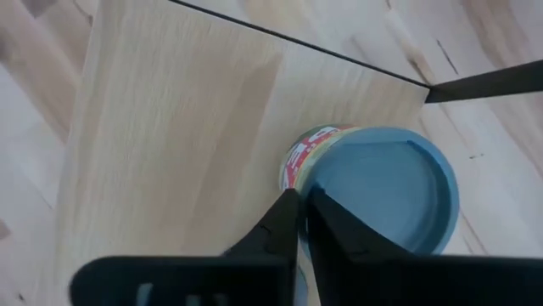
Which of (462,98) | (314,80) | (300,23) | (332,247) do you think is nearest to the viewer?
(332,247)

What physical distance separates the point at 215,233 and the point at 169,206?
0.112ft

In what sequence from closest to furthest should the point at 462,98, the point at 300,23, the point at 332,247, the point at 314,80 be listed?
the point at 332,247, the point at 462,98, the point at 314,80, the point at 300,23

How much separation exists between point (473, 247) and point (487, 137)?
3.42 inches

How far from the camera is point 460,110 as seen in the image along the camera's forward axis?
7.94 inches

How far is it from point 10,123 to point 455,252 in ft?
1.212

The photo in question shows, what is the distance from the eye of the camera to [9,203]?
0.229 metres

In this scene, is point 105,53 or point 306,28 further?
point 306,28

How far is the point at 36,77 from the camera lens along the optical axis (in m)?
0.214

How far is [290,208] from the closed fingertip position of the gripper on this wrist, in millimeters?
27

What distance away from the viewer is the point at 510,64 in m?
0.196

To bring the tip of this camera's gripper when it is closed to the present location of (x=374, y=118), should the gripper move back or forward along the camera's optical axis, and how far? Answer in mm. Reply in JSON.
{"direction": "forward", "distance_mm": 53}

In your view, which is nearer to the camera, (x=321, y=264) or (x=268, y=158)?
(x=321, y=264)

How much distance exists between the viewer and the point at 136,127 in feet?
0.563

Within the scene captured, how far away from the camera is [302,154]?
0.126m

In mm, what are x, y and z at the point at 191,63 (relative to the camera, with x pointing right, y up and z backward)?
(-49, 55, -165)

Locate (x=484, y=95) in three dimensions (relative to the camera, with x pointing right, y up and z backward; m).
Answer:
(0.088, 0.025, -0.114)

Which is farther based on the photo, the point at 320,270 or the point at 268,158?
the point at 268,158

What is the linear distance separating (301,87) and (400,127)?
0.206 ft

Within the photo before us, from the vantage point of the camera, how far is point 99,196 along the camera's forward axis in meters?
0.179

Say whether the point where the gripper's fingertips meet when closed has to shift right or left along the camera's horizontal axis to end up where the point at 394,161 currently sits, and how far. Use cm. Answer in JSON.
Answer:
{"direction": "right", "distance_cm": 4.0}

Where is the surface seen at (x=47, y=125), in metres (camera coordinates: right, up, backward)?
(-0.181, 0.024, -0.218)

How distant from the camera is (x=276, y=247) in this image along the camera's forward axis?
0.199ft

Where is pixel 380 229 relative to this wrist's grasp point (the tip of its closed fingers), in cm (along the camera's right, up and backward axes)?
(3.5, -1.4, -0.9)

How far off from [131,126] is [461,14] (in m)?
0.238

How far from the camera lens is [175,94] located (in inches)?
6.60

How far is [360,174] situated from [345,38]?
0.126 meters
